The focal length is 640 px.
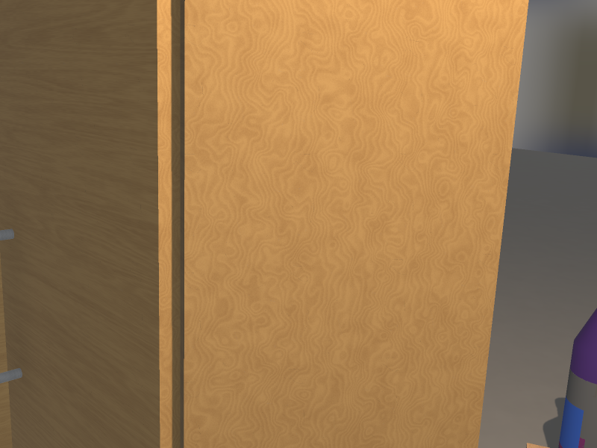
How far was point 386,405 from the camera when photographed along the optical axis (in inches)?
16.59

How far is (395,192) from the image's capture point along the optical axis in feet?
1.275

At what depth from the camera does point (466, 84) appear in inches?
15.32

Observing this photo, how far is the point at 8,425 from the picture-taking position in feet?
2.586

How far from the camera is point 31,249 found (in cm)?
47.7

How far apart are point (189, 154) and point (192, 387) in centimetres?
13.6

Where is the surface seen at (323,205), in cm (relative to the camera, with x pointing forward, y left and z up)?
(37.4, -1.5, 1.1)

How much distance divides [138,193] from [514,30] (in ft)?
0.813

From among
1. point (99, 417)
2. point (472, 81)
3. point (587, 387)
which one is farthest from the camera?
point (587, 387)

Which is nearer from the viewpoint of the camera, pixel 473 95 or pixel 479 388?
pixel 473 95

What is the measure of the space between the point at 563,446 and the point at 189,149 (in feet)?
2.320

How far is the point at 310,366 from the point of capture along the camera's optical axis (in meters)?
0.395

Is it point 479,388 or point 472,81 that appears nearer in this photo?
point 472,81

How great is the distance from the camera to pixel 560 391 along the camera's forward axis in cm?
107.8

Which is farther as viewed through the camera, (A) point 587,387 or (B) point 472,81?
(A) point 587,387

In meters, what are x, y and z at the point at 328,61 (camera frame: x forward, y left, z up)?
(0.356, -0.017, 0.091)

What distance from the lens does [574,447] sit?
0.802 metres

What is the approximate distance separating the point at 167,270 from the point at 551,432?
0.796m

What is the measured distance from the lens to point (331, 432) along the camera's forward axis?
41.1cm

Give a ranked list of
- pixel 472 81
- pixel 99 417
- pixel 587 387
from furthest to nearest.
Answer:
pixel 587 387 → pixel 99 417 → pixel 472 81

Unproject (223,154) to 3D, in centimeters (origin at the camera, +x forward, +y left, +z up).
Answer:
(34.7, 4.1, 3.8)

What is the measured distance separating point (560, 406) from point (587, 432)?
0.250 m

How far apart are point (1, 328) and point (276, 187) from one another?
545mm
